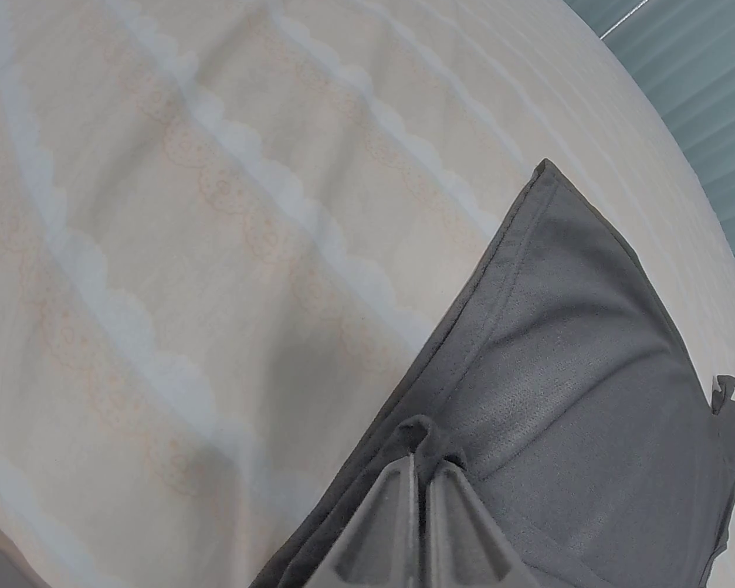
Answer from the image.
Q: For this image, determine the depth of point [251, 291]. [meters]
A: Roughly 0.11 meters.
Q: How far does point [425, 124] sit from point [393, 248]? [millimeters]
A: Roughly 86 millimeters.
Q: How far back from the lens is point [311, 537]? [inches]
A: Roughly 3 inches from the viewpoint.
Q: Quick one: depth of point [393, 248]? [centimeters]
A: 13 centimeters from the camera.
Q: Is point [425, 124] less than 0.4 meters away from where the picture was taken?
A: yes
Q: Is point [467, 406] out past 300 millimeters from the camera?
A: no
